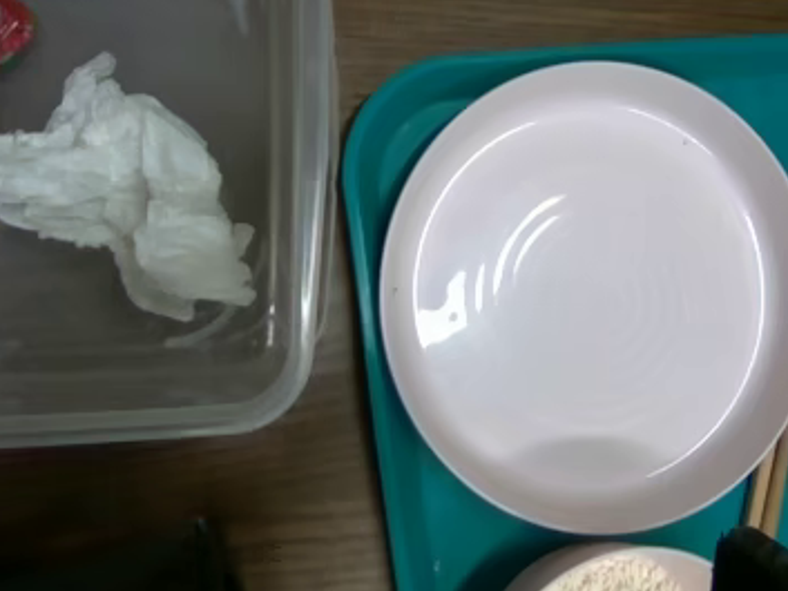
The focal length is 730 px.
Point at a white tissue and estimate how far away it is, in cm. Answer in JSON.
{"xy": [106, 181], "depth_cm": 22.6}
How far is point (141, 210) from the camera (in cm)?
22.9
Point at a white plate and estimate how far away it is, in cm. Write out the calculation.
Position in the image: (597, 295)
Edges: (599, 63), (599, 531)
Size in pixels = 531 − 63 = 468 px
Real size ≈ 18.5 cm
Distance from the camera = focal length × real size / size in pixels = 730 × 18.5 / 468 = 28.9 cm
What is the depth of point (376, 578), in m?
0.285
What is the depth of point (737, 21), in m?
0.330
